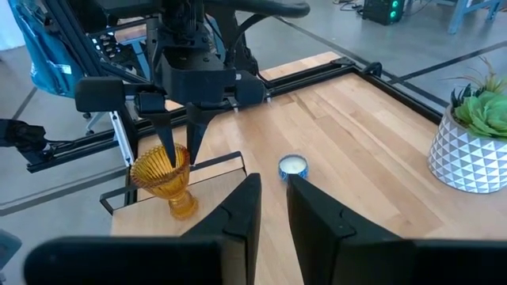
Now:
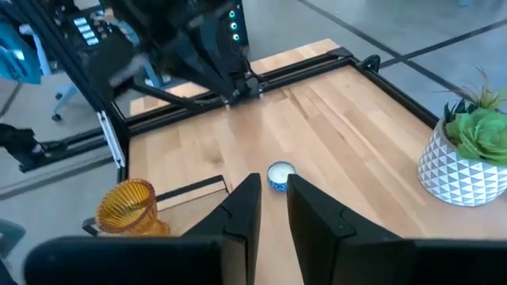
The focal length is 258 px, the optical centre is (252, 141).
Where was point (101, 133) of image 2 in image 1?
[112, 134]
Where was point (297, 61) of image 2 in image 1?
[301, 69]
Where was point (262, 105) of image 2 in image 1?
[270, 108]
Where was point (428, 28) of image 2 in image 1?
[422, 53]
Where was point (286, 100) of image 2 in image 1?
[293, 103]
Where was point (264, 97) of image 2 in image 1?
[271, 101]
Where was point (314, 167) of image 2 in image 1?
[324, 161]
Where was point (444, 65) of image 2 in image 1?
[440, 85]
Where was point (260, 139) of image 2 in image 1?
[269, 138]
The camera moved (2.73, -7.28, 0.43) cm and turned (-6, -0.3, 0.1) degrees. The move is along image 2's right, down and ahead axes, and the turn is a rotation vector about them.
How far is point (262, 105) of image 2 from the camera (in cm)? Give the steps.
Match in image 1: (270, 108)
Lens distortion: small
With the camera's turn undone = (270, 108) rotated by (6, 0.3, -0.1) degrees = (272, 80)
Shift in y = 80 - 105 = -25 px
Pixels from centre = 80 - 141 = -61 px
Depth = (focal length * move down - pixels from centre * move ahead) / shift = (258 * (-7.28) - (-61) * 0.43) / (-25) = (-1878.24 - (-26.23)) / (-25) = -1852.01 / (-25) = 74.1 cm
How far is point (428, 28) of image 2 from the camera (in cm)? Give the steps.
Match in image 1: (422, 53)
Lens distortion: small
With the camera's turn undone = (422, 53) rotated by (6, 0.3, -0.1) degrees = (431, 21)
Shift in y = 21 - 28 = -7 px, too small to triangulate
Depth ≈ 253.8 cm
